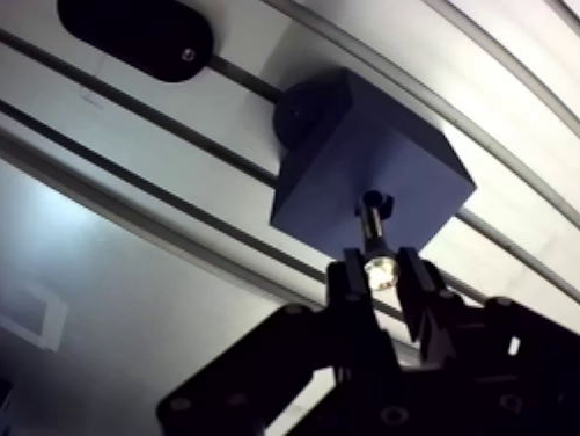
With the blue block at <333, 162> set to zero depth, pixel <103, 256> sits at 11.4 centimetres.
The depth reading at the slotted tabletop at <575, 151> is 25.7 centimetres.
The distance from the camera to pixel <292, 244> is 31.3 centimetres.
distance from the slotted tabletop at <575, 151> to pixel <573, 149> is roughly 0.3 centimetres
